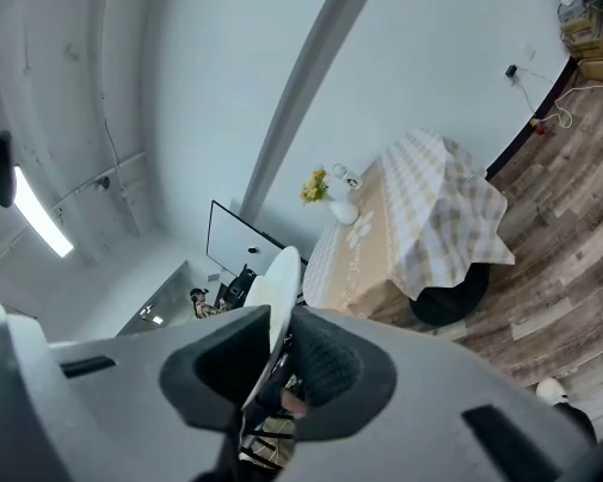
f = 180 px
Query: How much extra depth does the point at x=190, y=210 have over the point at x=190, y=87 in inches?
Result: 44.7in
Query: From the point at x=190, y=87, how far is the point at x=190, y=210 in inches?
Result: 59.1in
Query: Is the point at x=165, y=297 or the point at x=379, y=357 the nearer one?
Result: The point at x=379, y=357
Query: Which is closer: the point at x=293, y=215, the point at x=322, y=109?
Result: The point at x=322, y=109
